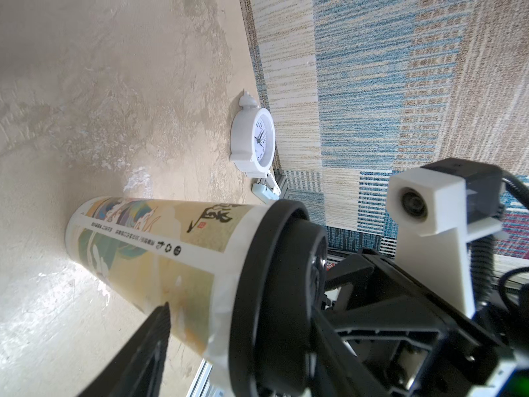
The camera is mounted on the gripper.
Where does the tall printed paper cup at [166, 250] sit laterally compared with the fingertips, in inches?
1.3 left
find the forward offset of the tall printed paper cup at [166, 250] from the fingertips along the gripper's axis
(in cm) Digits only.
2.0
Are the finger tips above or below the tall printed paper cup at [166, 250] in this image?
below
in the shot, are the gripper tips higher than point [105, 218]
no
